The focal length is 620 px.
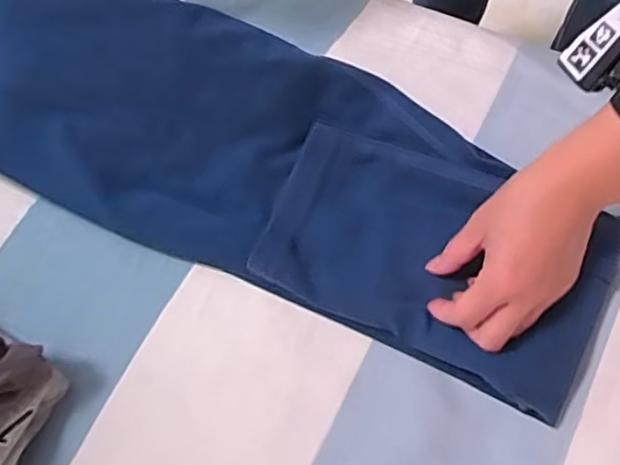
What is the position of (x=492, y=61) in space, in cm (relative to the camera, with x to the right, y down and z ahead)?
(16.2, -15.2, 52.5)

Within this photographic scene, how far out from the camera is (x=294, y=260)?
1.490 feet

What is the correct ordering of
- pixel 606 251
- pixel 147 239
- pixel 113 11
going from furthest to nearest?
pixel 147 239 > pixel 113 11 > pixel 606 251

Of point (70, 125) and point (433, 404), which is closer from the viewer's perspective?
point (433, 404)

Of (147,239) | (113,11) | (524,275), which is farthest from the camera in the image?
(147,239)

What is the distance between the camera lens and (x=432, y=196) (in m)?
0.451

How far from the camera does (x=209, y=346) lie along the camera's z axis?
47.5 cm

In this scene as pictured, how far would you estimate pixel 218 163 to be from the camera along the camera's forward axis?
0.489 metres

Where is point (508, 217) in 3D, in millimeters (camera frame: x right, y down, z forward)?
(124, -9, 377)

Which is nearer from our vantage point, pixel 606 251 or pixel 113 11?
pixel 606 251

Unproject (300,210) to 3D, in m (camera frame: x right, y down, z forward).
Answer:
(-0.006, -0.018, 0.466)

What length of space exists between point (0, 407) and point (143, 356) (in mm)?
89

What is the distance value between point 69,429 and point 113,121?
218mm

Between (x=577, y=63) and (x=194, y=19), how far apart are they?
27.3cm

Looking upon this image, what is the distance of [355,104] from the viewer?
468 millimetres

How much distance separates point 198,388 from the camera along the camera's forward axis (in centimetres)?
47.1

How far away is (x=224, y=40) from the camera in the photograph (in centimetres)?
45.7

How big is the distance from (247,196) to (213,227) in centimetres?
3.5

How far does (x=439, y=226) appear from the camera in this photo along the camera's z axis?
448mm

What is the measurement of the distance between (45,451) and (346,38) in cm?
39.0

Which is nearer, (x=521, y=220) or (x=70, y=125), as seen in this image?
(x=521, y=220)

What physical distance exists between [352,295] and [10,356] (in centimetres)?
22.1

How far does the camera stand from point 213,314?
0.479m
